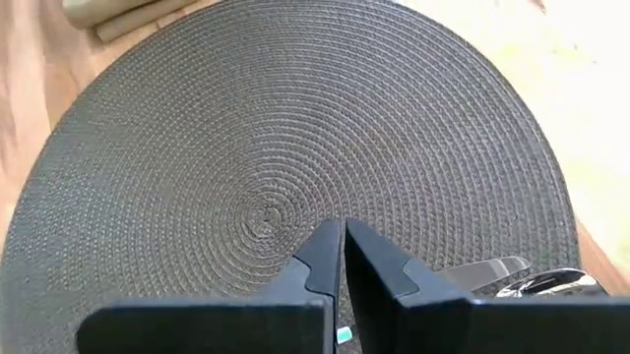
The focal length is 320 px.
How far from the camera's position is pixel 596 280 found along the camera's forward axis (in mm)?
179

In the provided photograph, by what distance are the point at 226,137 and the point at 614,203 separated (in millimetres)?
251

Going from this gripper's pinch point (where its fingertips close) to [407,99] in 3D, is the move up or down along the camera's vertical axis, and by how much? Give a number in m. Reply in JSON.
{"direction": "up", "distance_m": 0.073}

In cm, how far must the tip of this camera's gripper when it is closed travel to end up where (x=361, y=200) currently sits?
10.0

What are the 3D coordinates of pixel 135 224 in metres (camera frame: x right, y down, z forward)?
(-0.124, 0.032, 0.220)

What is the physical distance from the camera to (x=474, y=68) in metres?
0.224

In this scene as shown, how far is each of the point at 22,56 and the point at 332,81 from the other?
0.272 m

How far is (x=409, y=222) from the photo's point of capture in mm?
199

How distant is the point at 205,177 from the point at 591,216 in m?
0.246

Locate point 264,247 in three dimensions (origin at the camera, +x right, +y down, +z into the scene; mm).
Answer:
(-32, 45, 205)

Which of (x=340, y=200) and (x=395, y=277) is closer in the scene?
(x=395, y=277)

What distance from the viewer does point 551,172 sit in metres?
0.198

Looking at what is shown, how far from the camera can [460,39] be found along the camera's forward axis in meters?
0.231

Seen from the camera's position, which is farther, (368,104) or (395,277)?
(368,104)

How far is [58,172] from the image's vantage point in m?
0.238

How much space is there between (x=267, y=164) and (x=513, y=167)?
16.0cm

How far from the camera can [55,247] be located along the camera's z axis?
8.72 inches

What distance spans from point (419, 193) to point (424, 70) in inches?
3.57

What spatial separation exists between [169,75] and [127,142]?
62 mm

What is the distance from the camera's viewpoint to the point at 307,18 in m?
0.252

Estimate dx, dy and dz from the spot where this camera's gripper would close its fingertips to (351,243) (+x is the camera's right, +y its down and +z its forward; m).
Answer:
(0.000, 0.000, -0.021)

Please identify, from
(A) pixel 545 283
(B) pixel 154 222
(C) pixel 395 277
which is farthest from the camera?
(B) pixel 154 222

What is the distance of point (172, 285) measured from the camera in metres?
0.205

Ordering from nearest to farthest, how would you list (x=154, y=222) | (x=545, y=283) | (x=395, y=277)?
(x=395, y=277), (x=545, y=283), (x=154, y=222)

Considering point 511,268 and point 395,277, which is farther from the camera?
point 511,268

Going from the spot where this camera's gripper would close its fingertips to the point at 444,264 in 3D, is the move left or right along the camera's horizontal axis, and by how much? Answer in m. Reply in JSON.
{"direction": "right", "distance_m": 0.067}

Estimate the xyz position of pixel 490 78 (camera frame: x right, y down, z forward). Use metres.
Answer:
(0.122, -0.070, 0.221)
